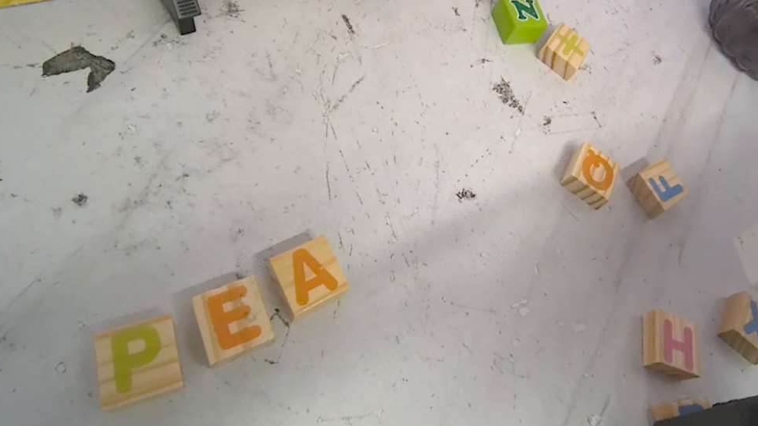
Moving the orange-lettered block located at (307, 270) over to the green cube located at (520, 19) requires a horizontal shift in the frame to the right.
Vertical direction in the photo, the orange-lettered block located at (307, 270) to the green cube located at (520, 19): up.
